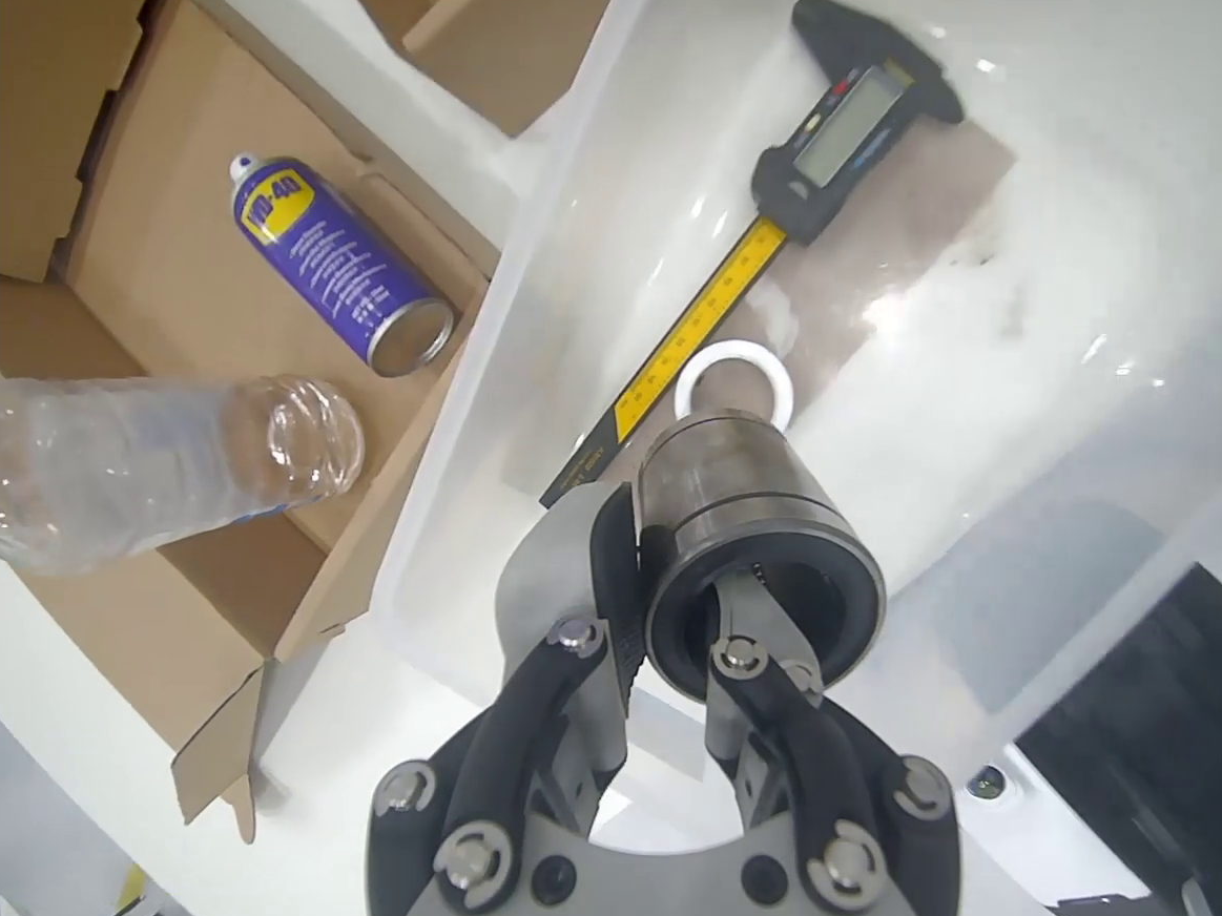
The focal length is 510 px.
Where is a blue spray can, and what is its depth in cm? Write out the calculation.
Position in the image: (329, 263)
Opposite edges: (234, 159), (433, 358)
Span in pixels = √((433 − 234)² + (358 − 159)²) = 281 px
True span ≈ 11.9 cm
Distance from the camera = focal length × true span ÷ span in pixels = 510 × 11.9 ÷ 281 = 21.6 cm
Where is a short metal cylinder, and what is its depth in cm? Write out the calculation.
Position in the image: (747, 506)
Opposite edges: (639, 564), (856, 537)
Span in pixels = √((856 − 639)² + (564 − 537)²) = 219 px
True span ≈ 5.0 cm
Distance from the camera = focal length × true span ÷ span in pixels = 510 × 5.0 ÷ 219 = 11.6 cm
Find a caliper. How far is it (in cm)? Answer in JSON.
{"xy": [826, 146], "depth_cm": 17.5}
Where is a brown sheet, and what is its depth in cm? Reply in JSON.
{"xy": [922, 211], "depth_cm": 18.9}
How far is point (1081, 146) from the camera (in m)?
0.172
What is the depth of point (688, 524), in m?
0.117
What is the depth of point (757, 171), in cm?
18.4
